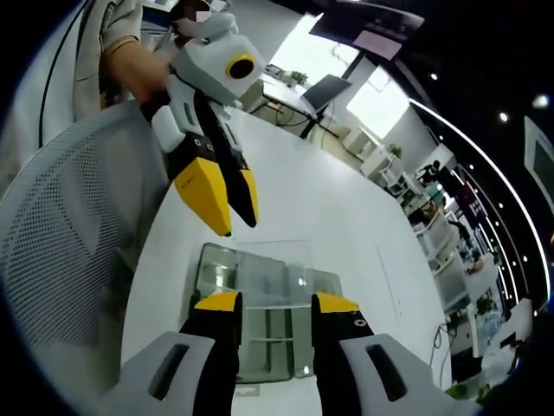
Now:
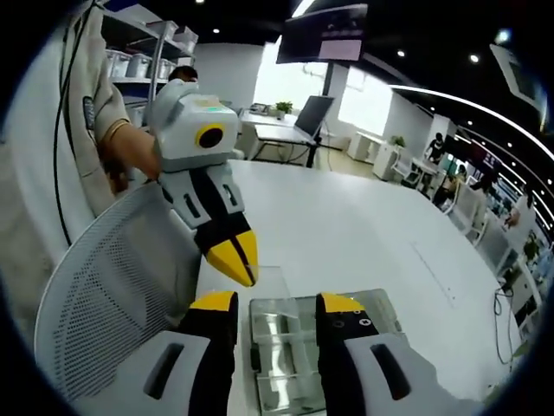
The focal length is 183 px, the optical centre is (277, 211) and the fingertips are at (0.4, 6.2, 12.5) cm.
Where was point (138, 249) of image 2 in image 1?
[108, 166]
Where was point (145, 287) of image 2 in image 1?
[104, 211]
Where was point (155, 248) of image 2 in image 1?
[126, 169]
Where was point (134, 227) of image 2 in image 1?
[112, 141]
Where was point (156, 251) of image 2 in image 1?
[125, 173]
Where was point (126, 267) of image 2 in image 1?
[90, 182]
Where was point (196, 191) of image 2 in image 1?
[196, 111]
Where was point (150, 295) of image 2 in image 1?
[106, 222]
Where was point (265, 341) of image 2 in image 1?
[208, 290]
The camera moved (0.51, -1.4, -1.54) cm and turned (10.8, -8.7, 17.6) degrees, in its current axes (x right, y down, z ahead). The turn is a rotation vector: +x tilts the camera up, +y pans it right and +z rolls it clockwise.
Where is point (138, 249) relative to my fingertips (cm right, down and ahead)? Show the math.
Same point in image 1: (108, 166)
Lens distortion: too large to triangulate
Depth by eye ≈ 19.0 cm
Right of the camera ≈ -18.7 cm
Down from the camera ≈ 5.0 cm
Offset = (right, down, depth) − fingertips = (-18.7, 5.0, 19.0) − (0.4, 6.2, 12.5) = (-19.1, -1.2, 6.5) cm
Between the fingers? no
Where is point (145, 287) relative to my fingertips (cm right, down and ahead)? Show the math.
Same point in image 1: (104, 211)
Lens distortion: too large to triangulate
Depth by eye ≈ 18.9 cm
Right of the camera ≈ -18.2 cm
Down from the camera ≈ 10.4 cm
Offset = (right, down, depth) − fingertips = (-18.2, 10.4, 18.9) − (0.4, 6.2, 12.5) = (-18.6, 4.2, 6.4) cm
Between the fingers? no
